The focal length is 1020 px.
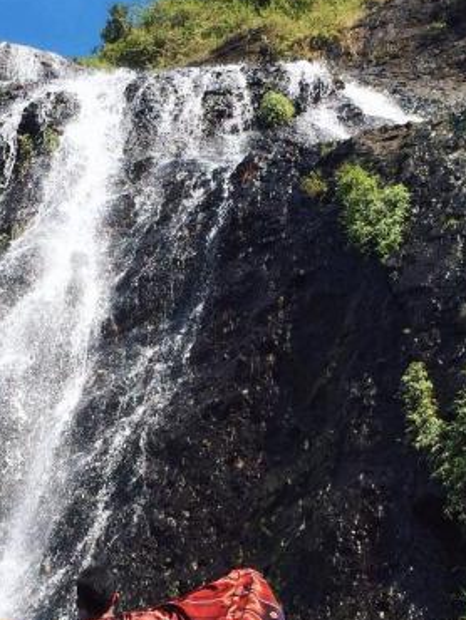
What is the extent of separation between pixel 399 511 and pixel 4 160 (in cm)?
1070

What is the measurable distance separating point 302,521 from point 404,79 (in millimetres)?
11946

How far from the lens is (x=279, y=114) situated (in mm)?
15417

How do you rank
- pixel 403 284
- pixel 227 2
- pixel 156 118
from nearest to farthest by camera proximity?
pixel 403 284 → pixel 156 118 → pixel 227 2

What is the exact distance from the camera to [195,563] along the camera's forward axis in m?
7.88

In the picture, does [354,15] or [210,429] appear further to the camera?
[354,15]

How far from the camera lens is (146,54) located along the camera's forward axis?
25.2m

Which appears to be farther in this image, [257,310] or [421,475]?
[257,310]

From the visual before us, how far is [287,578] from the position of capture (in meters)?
7.01

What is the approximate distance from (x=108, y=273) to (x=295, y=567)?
6.27m

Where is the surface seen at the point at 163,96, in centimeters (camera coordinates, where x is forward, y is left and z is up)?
(1653, 114, 345)

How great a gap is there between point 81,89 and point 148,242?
5.65m

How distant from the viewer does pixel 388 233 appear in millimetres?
9213

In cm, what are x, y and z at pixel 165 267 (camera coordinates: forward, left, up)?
(1194, 80, 50)

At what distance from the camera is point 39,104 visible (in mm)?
16342

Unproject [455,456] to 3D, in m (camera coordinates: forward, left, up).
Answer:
(6.89, -1.46, -0.98)

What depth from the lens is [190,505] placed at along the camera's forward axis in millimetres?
8459

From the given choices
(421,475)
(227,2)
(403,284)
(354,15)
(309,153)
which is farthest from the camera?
(227,2)

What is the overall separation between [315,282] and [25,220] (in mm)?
5896

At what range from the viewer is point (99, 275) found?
12594 mm

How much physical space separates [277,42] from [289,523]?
51.2 ft

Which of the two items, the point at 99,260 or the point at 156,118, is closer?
the point at 99,260

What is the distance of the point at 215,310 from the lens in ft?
34.9
